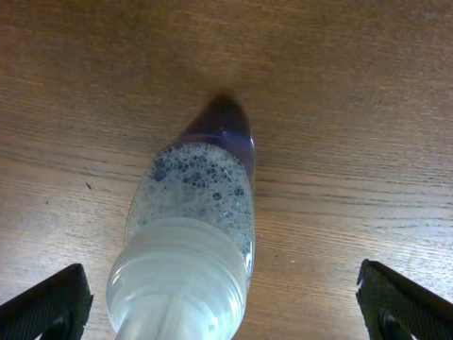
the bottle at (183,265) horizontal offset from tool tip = left: 0.01 m
